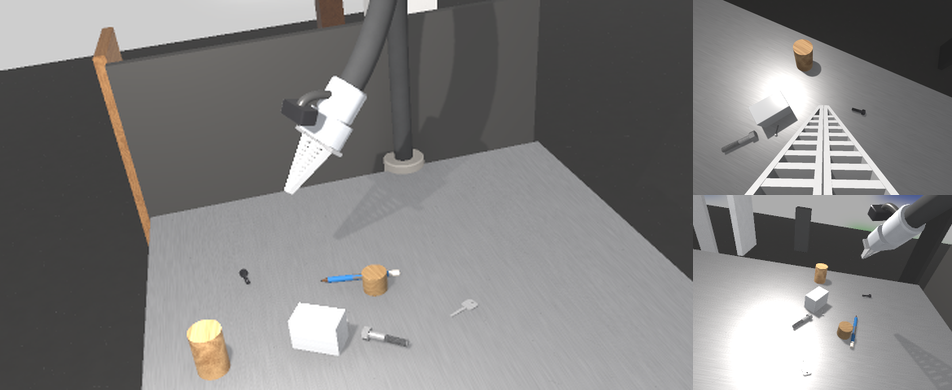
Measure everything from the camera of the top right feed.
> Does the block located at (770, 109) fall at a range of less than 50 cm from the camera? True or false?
True
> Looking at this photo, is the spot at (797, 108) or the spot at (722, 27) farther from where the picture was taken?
The spot at (722, 27) sits farther back.
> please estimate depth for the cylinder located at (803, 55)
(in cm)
Its depth is about 30.0 cm.
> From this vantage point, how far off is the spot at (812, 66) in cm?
That's 37.8 cm.
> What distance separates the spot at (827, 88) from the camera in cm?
The depth is 35.7 cm.
